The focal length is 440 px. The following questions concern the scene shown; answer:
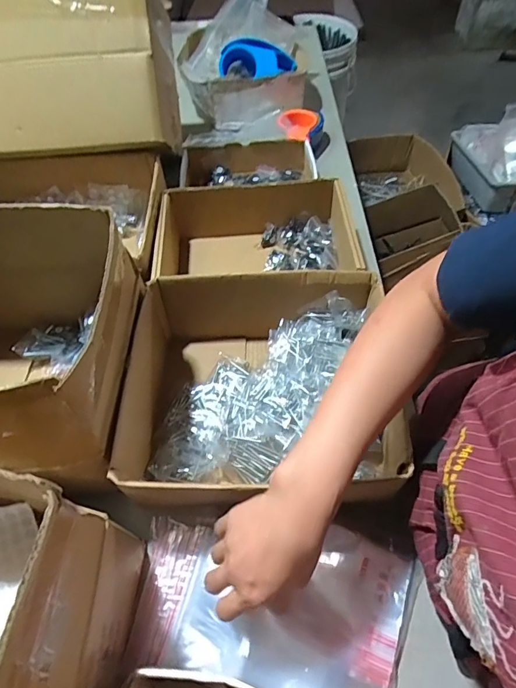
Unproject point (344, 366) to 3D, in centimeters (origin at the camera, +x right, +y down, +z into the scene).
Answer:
(7.8, 2.1, 39.6)

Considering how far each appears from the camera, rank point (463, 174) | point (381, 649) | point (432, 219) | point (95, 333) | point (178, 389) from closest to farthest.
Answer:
point (95, 333)
point (381, 649)
point (178, 389)
point (432, 219)
point (463, 174)

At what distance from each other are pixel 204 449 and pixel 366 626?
0.25 metres

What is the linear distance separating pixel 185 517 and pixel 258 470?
102mm

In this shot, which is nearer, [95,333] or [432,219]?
[95,333]

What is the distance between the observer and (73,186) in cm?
77.4

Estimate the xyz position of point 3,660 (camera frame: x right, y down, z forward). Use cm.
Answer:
(-14.8, 18.5, 25.6)

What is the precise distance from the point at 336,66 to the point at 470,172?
574 mm

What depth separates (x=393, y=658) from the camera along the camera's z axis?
424 mm

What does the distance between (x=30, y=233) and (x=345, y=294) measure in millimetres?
432

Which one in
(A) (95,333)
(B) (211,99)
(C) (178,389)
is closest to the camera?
(A) (95,333)

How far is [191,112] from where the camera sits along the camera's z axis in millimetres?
1017

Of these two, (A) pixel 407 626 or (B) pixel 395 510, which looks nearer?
(A) pixel 407 626

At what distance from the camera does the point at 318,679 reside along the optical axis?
423 millimetres

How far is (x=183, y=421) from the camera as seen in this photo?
56.4cm

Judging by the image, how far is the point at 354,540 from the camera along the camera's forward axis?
0.49 m

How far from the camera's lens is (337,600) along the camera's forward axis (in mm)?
447

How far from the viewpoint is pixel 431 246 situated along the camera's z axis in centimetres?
104.6

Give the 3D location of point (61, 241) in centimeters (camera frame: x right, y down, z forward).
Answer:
(-26.8, -14.0, 60.0)

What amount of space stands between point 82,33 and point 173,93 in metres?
0.21

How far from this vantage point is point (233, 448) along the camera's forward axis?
512mm

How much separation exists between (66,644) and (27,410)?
185 millimetres
